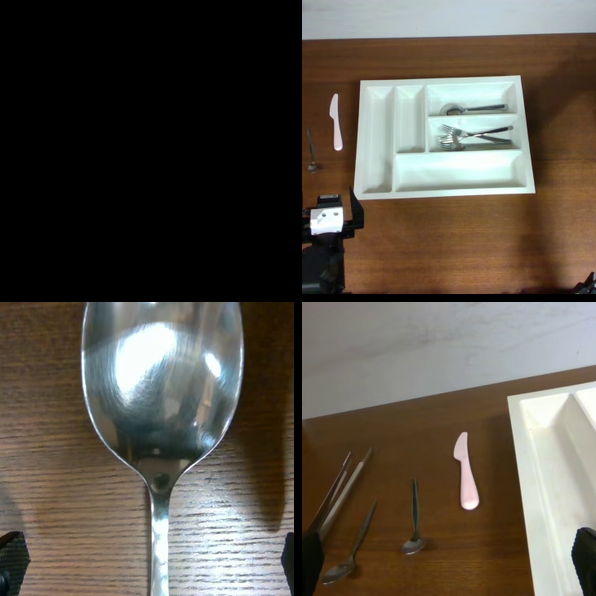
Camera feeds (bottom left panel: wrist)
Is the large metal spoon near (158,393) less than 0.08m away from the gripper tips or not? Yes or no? Yes.
